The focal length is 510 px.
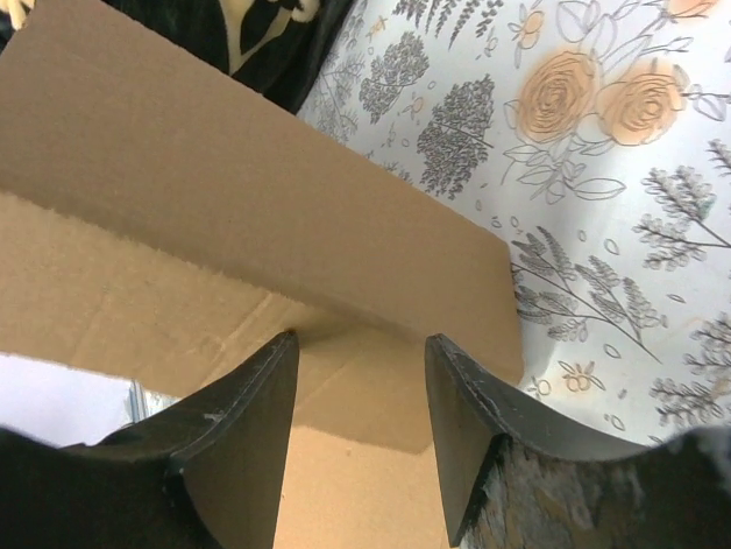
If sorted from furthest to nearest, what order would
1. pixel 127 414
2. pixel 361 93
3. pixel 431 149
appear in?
pixel 127 414 > pixel 361 93 > pixel 431 149

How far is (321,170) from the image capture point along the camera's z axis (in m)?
0.164

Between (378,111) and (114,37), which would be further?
(378,111)

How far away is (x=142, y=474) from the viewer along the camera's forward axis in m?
0.047

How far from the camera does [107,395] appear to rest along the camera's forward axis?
878mm

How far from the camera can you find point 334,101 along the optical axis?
39.0cm

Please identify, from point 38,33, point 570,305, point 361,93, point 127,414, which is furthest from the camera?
point 127,414

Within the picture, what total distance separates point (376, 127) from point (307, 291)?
21.6cm

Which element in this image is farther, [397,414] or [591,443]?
[397,414]

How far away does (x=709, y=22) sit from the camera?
0.542 feet

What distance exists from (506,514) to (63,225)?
0.103 meters

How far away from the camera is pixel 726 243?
0.149 meters

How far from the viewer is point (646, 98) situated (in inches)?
7.01

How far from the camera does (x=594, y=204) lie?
188mm

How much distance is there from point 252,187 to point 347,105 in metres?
0.248

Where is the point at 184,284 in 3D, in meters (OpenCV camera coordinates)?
(-0.046, 0.003, 0.128)

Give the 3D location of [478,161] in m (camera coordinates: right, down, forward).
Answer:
(0.055, -0.054, 0.244)

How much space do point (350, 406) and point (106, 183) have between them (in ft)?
0.369

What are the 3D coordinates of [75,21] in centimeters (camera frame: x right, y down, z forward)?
(-7.2, -6.3, 12.4)

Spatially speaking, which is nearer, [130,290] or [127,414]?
[130,290]

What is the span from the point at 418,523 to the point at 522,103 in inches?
7.84

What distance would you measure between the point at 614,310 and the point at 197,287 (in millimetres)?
137

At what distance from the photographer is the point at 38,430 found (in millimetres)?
851
